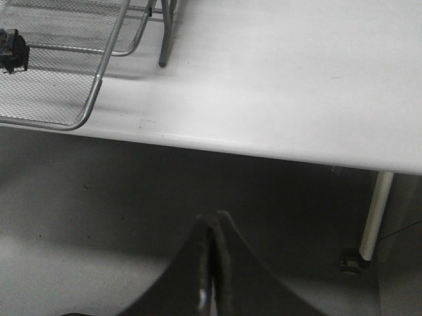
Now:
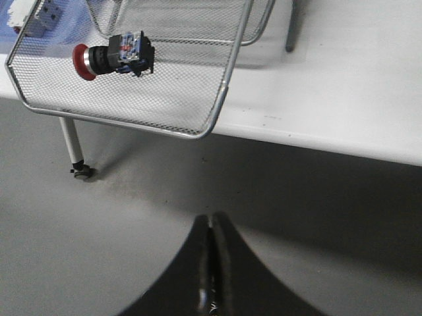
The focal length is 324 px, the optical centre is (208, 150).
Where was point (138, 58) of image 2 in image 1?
[10, 53]
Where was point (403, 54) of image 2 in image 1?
[249, 74]
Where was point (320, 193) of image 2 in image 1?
[202, 213]
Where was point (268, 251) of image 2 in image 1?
[154, 274]
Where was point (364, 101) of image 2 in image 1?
[222, 108]
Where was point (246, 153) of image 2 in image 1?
[131, 179]
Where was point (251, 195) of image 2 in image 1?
[137, 220]
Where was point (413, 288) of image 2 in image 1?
hidden
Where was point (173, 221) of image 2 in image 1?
[49, 257]
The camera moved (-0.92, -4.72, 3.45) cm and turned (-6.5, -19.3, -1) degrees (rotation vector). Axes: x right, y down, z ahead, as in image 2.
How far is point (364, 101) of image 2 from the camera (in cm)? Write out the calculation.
In image 1: (222, 108)
Lens distortion: small
Without the rotation = (222, 108) rotated by (6.5, 19.3, 1) degrees = (340, 66)
Disparity in y = 66 − 101 = -35 px
Pixels from centre = 66 − 150 = -84 px
Depth = (focal length × move down − pixels from centre × move ahead) ÷ disparity = (324 × (-4.72) − (-84) × 3.45) ÷ (-35) = (-1529.28 − (-289.8)) ÷ (-35) = -1239.48 ÷ (-35) = 35.4 cm
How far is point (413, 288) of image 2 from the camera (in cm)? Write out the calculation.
In image 1: hidden, so can't triangulate
Depth ≈ 88.3 cm
